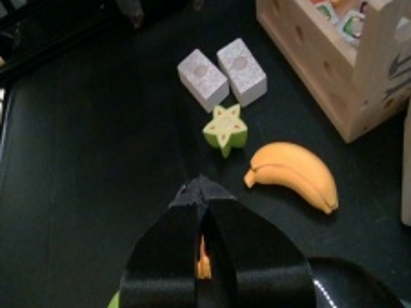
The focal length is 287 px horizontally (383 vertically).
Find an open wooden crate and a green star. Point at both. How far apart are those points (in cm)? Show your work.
Open wooden crate: pixel (344, 17), depth ≈ 33.9 cm
Green star: pixel (227, 126), depth ≈ 32.2 cm
Gap across the image ≈ 17.4 cm
Depth gap = 33.9 − 32.2 = 1.7 cm
Total distance = √(gap across the image² + depth gap²) = √(17.4² + 1.7²) = 17.5 cm
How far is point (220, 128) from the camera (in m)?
0.32
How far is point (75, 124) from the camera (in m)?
0.44
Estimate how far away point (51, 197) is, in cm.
38.9
